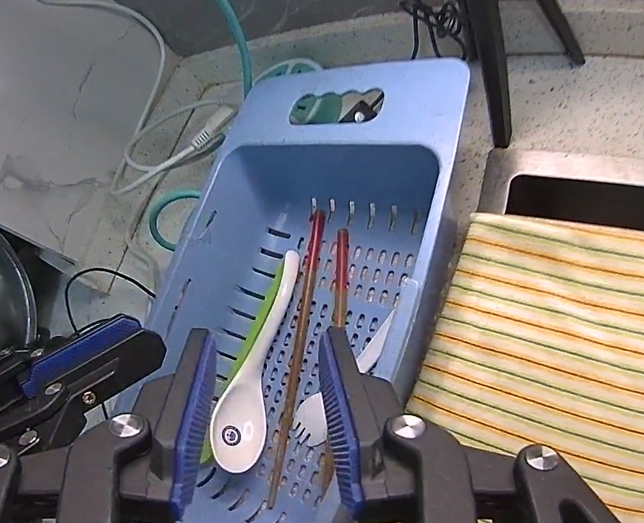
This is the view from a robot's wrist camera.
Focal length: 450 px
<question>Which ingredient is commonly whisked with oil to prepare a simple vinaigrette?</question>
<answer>Vinegar</answer>
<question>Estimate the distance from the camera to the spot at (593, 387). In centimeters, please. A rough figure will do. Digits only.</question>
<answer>19</answer>
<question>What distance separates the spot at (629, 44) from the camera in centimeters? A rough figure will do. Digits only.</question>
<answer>25</answer>
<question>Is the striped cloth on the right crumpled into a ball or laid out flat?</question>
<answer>Laid out flat</answer>
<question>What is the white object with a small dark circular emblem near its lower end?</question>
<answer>It is a white spoon.</answer>
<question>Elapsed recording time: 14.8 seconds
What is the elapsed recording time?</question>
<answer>The elapsed recording time is 14.8 seconds.</answer>
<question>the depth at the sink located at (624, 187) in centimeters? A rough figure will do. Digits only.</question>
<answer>24</answer>
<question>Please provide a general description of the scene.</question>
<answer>The photo shows a speckled countertop holding a blue plastic basket that contains utensils, including a white spoon, a fork and a pair of chopsticks. A striped cloth lies to the right beside a metal-rimmed sink, and cables run along the back of the counter. Black gripper fingers with blue ridged pads extend into the lower part of the view.</answer>
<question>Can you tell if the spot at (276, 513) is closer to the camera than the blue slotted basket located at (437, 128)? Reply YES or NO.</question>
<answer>NO</answer>
